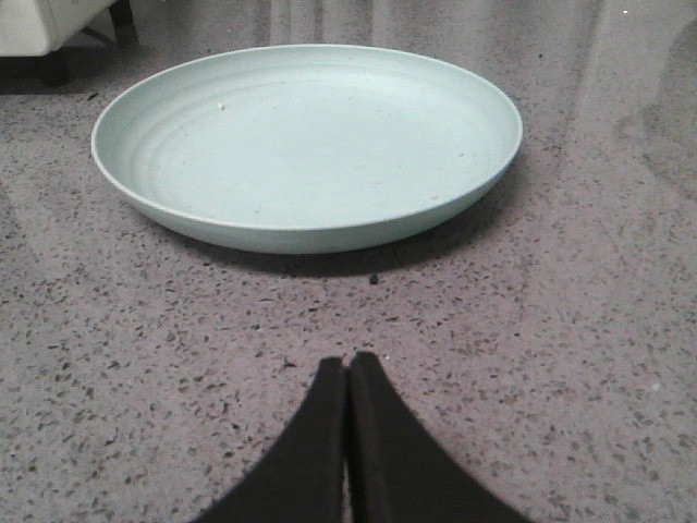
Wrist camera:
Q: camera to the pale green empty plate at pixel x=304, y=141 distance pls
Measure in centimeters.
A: 28.6 cm
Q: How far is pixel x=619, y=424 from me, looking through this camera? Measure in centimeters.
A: 15.4 cm
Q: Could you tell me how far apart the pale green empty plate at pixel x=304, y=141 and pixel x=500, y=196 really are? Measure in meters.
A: 0.107 m
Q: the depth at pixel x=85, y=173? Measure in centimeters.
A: 26.5 cm
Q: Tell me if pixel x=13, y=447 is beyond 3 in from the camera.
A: yes
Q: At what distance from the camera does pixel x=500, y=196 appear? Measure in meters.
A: 0.249 m
